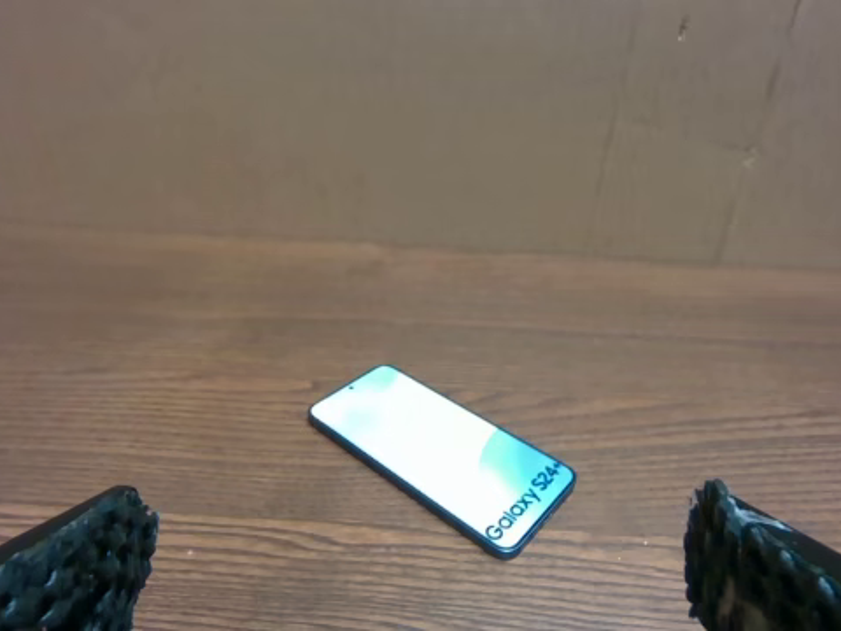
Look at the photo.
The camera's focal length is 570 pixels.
The fingertips would draw even with the phone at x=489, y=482 after a forward move of 178 millimetres.
The lateral move that lines the hand up with the phone is 36 millimetres to the right.
